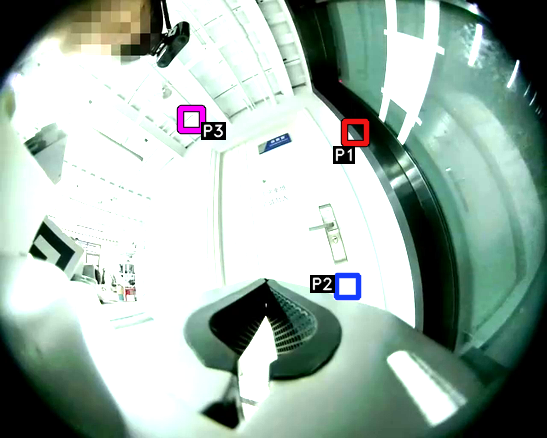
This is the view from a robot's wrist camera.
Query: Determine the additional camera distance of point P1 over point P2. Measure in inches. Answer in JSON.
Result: {"answer_in": 4.0}
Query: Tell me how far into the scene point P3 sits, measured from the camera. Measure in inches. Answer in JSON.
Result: {"answer_in": 50.5}
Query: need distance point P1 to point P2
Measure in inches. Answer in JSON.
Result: {"answer_in": 37.0}
